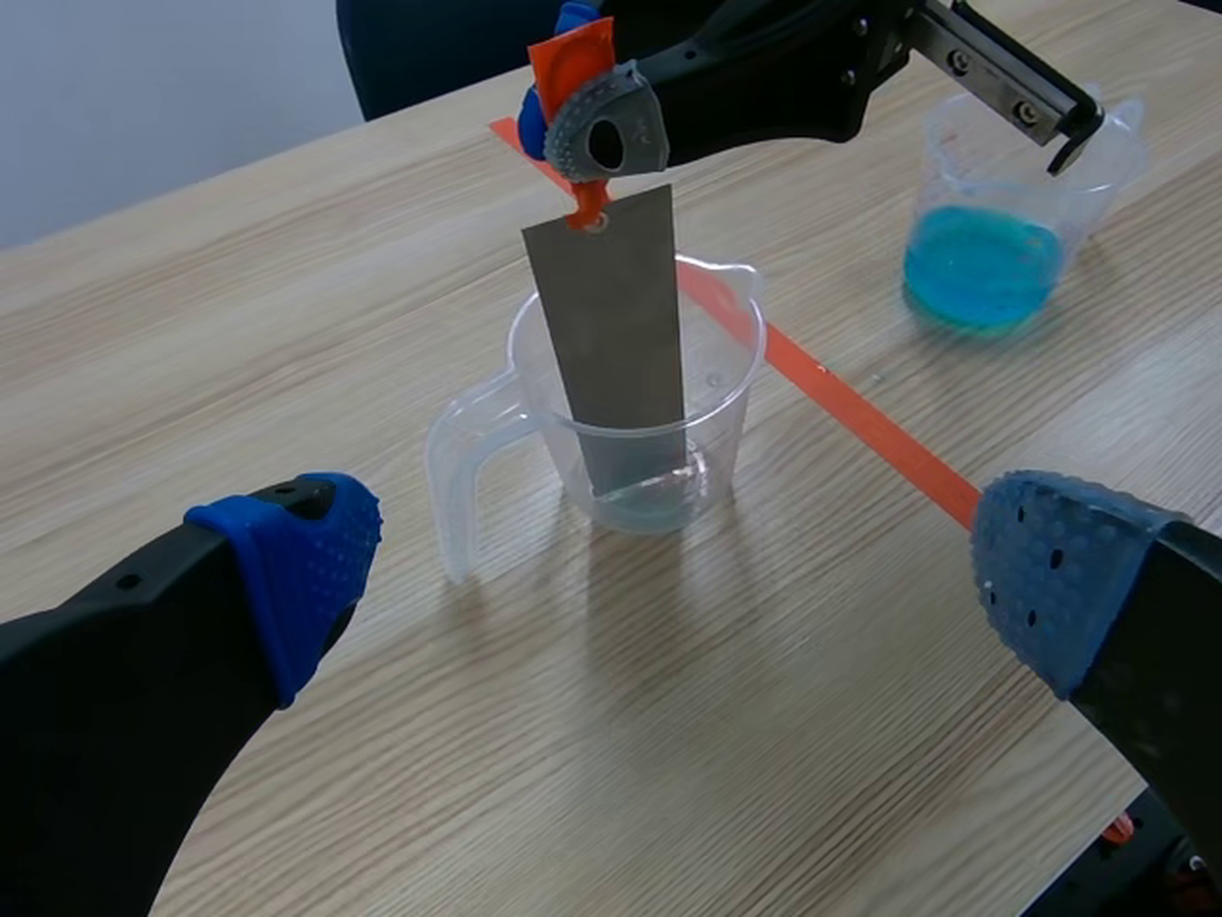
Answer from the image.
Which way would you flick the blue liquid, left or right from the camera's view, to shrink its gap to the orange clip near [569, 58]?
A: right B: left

B

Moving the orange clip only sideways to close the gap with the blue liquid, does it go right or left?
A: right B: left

A

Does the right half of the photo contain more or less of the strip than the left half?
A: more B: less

A

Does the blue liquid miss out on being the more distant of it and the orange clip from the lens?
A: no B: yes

A

